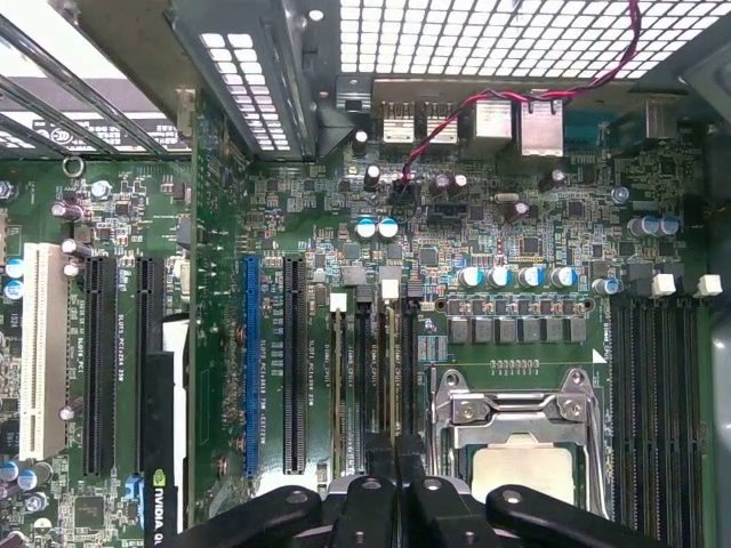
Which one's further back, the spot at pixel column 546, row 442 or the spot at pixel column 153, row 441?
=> The spot at pixel column 546, row 442.
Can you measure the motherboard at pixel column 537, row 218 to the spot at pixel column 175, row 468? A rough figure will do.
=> 0.17 m.
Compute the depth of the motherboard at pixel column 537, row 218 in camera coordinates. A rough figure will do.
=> 0.20 m.
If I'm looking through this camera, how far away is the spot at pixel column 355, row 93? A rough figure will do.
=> 0.17 m.
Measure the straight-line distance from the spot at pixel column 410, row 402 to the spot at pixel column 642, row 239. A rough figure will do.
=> 0.13 m.
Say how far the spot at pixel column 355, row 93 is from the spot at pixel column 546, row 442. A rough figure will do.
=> 0.16 m.
